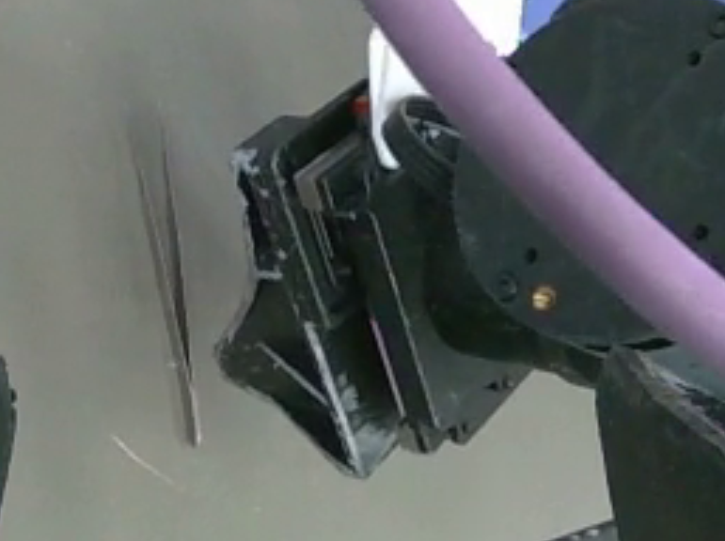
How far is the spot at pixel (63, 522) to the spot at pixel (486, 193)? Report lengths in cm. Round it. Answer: 23 centimeters
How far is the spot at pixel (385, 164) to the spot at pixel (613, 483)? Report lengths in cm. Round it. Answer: 13 centimeters
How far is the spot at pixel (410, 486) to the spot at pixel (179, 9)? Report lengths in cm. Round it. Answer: 20 centimeters
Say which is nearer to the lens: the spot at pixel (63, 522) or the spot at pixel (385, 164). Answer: The spot at pixel (385, 164)
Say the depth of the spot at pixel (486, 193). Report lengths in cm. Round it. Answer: 19 centimeters
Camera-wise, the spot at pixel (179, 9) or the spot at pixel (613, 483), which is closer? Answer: The spot at pixel (613, 483)
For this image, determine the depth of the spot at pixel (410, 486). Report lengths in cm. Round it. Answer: 42 centimeters
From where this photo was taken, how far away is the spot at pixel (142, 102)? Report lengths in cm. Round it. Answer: 39 centimeters
